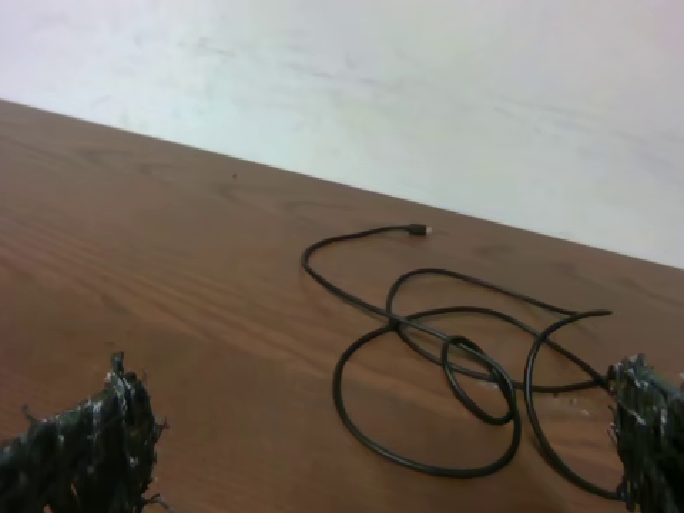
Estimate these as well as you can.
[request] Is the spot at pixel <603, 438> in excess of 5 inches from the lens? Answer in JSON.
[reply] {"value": true}
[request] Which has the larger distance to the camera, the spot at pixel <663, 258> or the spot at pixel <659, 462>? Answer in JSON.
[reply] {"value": "spot at pixel <663, 258>"}
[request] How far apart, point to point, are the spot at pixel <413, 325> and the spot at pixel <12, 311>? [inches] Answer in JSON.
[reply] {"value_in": 12.2}
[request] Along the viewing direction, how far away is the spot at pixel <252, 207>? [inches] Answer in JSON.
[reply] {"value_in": 21.8}
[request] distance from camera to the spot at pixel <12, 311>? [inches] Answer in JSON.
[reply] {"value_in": 14.3}
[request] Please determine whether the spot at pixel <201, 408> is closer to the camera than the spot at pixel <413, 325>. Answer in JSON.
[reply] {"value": true}
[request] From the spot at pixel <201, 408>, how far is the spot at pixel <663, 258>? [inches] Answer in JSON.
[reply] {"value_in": 22.3}
